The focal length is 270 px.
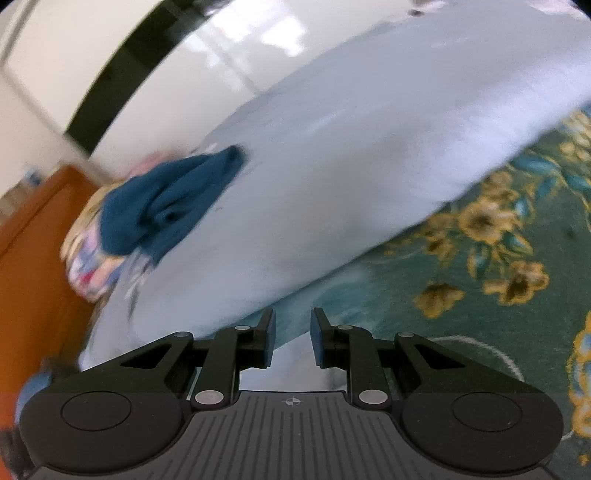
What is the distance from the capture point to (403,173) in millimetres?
187

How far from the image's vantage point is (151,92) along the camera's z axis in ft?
3.873

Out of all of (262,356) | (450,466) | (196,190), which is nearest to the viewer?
(450,466)

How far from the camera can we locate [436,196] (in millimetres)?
183

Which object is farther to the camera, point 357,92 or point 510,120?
point 357,92

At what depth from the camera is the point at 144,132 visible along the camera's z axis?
52.17 inches

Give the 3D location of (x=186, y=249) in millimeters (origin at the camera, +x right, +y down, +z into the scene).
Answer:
(-150, -6, 369)

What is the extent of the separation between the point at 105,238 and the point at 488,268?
1.943ft

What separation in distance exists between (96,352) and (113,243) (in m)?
0.218

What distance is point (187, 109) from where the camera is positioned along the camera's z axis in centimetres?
127.4

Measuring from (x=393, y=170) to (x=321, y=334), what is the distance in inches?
5.70

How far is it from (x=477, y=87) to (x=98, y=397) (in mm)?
302

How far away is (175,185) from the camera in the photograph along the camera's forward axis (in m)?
0.470

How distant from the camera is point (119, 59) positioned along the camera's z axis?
1021mm

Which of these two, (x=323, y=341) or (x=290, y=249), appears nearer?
(x=323, y=341)

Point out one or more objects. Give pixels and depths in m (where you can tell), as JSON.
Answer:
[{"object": "floral pillow", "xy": [85, 266], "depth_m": 0.802}, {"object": "blue garment", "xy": [166, 207], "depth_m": 0.467}, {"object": "orange wooden headboard", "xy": [33, 259]}, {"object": "bedspread", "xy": [480, 314], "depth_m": 0.128}, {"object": "duvet", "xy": [351, 166], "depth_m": 0.227}]

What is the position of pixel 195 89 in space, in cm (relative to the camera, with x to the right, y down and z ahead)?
(-51.0, -86.0, 120.6)

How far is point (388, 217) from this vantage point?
7.80 inches
